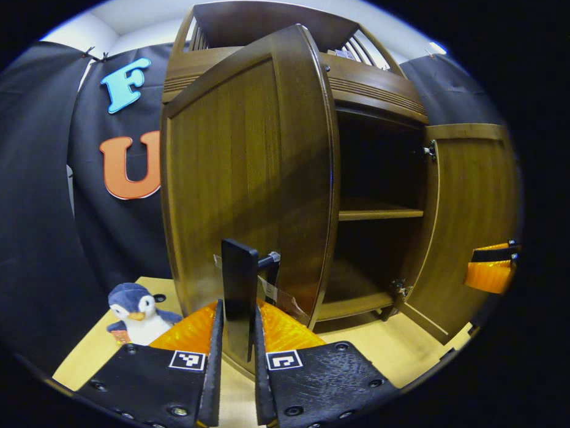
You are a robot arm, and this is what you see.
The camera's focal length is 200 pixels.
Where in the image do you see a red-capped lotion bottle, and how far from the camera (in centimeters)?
There isn't a red-capped lotion bottle in this view.
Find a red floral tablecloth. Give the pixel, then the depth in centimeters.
I don't see a red floral tablecloth.
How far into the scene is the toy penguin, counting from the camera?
Approximately 22.8 cm.
